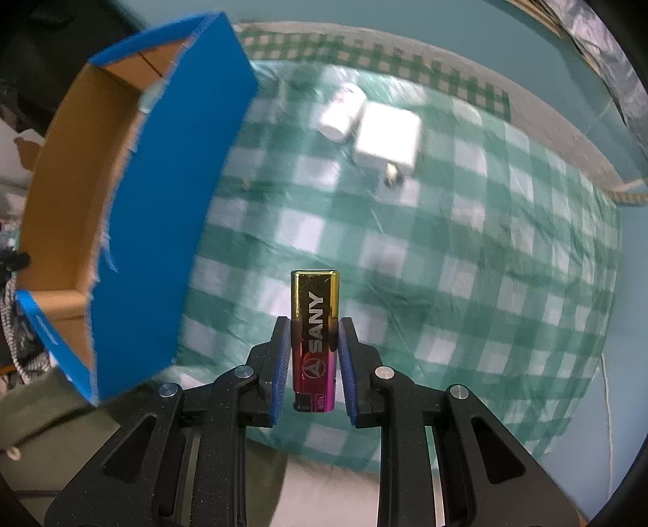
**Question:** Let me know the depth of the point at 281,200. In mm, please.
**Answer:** I'd say 202 mm.

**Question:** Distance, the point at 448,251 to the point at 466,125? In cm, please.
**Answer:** Roughly 13.0 cm.

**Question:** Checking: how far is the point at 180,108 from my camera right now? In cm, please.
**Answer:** The point at 180,108 sits about 12.3 cm away.

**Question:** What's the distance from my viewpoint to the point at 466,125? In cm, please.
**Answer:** I'd say 18.3 cm.

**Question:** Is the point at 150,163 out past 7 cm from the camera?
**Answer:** yes

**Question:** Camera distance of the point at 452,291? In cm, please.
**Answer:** Maybe 18.3 cm.

